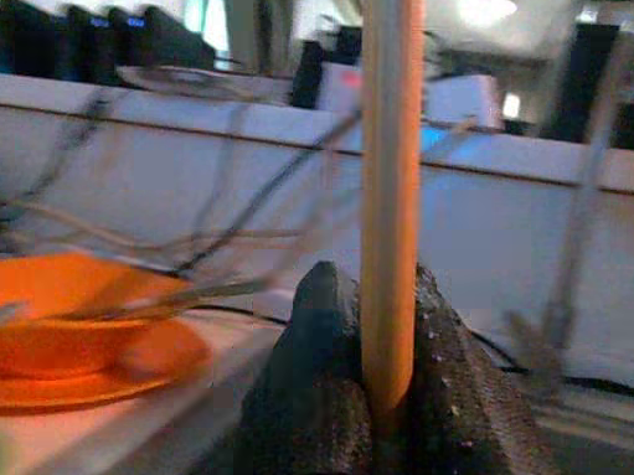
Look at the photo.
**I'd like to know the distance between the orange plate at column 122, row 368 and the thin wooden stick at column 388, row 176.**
14.3 in.

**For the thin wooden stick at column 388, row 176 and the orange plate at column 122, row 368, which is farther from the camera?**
The orange plate.

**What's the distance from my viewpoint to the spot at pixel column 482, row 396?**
2.4 in.

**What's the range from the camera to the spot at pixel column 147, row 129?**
22.4 in.

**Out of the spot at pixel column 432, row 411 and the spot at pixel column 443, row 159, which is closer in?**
The spot at pixel column 432, row 411.

